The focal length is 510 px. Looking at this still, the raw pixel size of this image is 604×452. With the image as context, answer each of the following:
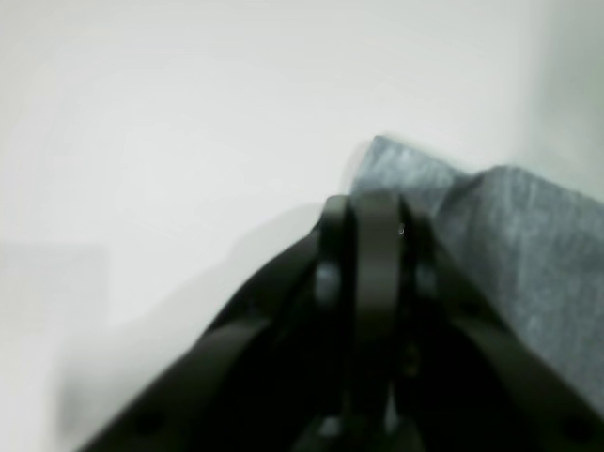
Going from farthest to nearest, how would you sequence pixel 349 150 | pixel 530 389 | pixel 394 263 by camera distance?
pixel 349 150, pixel 394 263, pixel 530 389

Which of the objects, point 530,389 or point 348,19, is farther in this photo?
point 348,19

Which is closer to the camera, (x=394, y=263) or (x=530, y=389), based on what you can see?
(x=530, y=389)

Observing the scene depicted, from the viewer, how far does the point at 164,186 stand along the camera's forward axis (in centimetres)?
12.6

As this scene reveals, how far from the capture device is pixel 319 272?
0.093 m

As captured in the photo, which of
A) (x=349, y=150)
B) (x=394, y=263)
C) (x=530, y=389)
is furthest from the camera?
(x=349, y=150)

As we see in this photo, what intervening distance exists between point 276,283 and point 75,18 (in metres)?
0.084

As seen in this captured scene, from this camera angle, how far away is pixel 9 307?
0.122 meters

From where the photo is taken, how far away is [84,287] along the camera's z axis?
0.403ft

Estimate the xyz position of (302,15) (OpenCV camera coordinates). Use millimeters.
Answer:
(1, -52, 131)

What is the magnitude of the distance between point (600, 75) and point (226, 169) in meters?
0.101

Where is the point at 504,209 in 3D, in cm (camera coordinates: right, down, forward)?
(5.2, -0.4, 12.6)

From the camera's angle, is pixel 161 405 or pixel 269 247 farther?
pixel 269 247

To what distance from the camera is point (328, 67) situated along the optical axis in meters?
0.129

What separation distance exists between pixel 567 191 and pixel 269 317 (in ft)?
0.292

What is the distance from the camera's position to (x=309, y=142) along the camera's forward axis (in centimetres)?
12.7

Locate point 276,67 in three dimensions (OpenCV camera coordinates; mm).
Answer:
(-5, -38, 129)

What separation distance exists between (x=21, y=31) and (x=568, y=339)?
15.3 centimetres

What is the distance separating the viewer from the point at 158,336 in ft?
0.399

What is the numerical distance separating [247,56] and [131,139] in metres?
0.034

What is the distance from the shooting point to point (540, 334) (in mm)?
126

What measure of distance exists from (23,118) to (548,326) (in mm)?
137

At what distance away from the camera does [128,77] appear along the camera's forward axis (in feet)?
0.421
